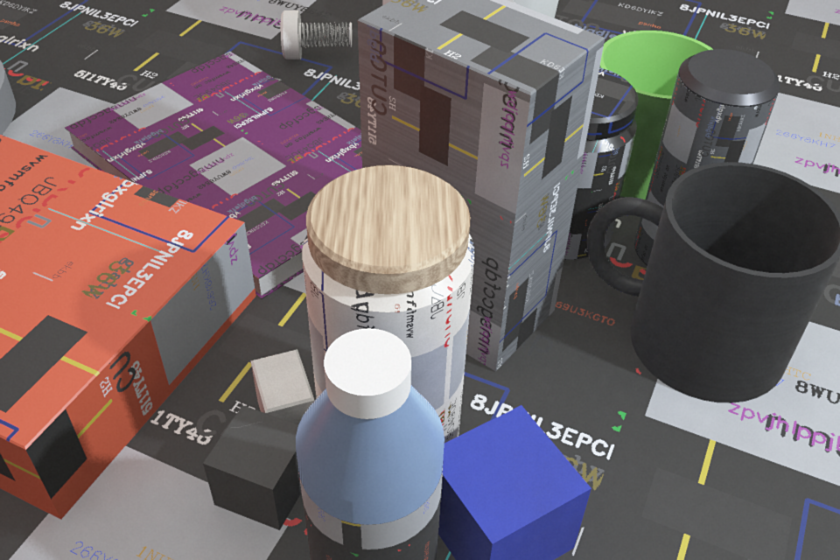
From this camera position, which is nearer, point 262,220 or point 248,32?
point 262,220

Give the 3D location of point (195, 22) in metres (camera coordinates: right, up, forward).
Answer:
(-0.193, 0.221, 0.764)

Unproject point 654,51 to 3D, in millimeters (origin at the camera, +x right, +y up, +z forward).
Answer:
(157, 154, 597)

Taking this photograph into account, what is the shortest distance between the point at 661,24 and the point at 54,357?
0.58 meters

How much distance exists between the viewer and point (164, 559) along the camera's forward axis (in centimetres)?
41.3

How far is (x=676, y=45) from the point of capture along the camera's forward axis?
591 millimetres

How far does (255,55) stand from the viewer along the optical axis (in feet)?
2.39

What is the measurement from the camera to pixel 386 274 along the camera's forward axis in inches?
13.16

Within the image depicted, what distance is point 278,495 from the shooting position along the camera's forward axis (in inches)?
16.11

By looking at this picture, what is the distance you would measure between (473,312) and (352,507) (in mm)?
177

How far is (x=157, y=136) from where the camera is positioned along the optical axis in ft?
2.02

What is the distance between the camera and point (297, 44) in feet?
2.30

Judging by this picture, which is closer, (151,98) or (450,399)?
(450,399)

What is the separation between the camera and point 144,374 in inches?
17.73

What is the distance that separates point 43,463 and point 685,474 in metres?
0.31

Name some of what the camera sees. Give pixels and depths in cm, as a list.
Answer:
- jar [394,274]: 33.5 cm
- cube [509,493]: 38.2 cm

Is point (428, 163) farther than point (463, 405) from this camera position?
No

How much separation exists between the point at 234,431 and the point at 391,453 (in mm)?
132
